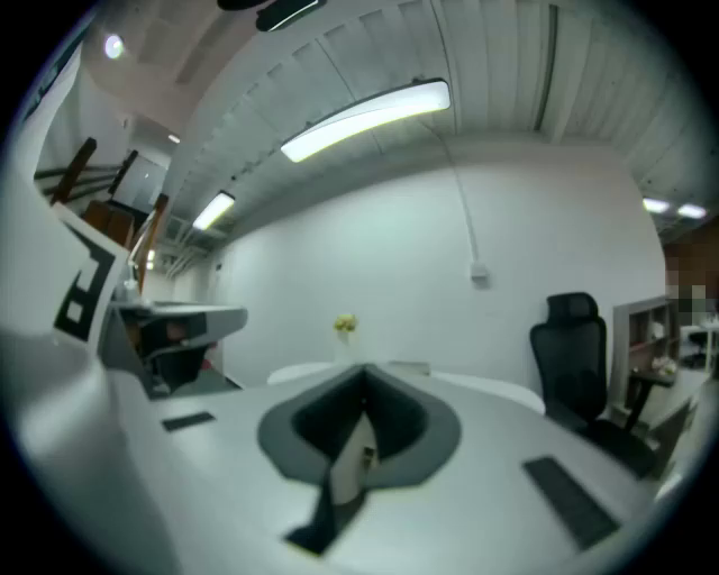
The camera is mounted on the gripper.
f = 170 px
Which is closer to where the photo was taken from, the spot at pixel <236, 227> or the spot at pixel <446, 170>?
spot at pixel <446, 170>
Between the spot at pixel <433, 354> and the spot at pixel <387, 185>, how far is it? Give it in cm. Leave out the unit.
133.7
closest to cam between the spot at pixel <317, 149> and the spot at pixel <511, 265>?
spot at pixel <511, 265>
